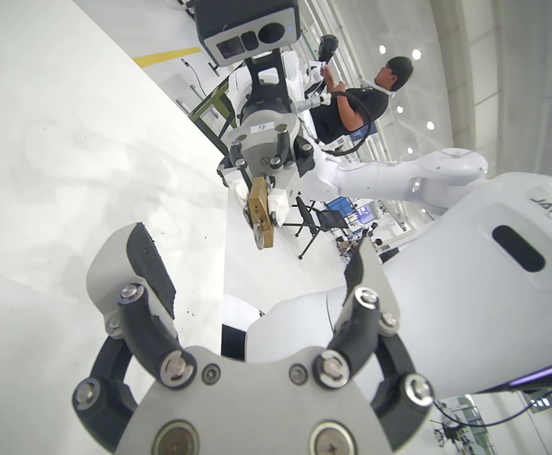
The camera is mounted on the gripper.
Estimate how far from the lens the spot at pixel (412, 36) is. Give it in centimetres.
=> Somewhere near 342 cm.
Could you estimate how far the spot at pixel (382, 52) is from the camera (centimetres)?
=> It's 398 cm away.
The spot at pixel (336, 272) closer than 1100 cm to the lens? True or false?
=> true
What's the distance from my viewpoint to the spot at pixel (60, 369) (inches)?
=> About 6 in from the camera.
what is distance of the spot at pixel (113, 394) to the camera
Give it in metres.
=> Estimated at 0.06 m.
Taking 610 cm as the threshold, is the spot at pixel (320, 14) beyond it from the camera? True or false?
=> false
